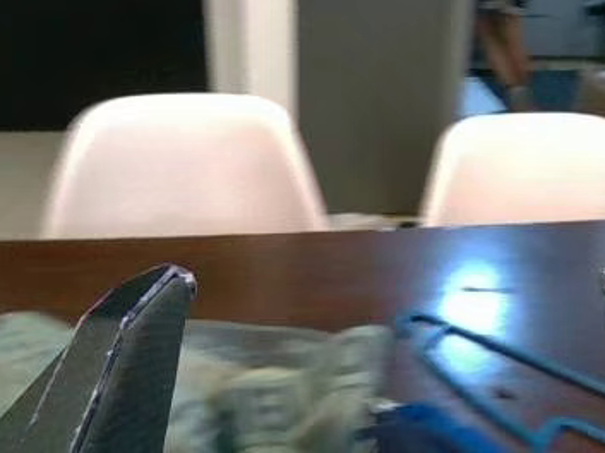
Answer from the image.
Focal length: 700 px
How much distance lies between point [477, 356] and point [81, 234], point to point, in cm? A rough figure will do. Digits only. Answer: 49
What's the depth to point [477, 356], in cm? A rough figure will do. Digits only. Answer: 52
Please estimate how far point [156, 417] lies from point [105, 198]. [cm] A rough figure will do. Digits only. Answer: 76
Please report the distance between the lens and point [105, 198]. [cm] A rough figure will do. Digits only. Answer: 82
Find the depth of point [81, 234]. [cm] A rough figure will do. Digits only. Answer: 81
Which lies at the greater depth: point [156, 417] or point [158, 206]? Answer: point [158, 206]
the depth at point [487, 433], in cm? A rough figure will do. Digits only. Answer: 45
